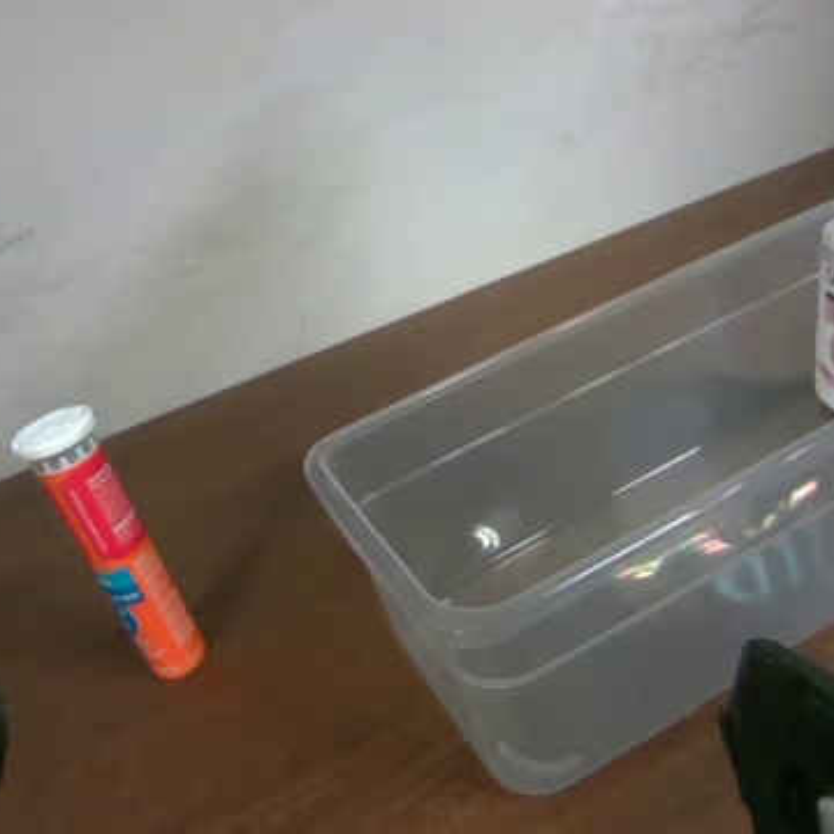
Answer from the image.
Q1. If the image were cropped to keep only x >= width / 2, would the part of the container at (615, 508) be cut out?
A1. no

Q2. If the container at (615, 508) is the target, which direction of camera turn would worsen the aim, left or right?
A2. left

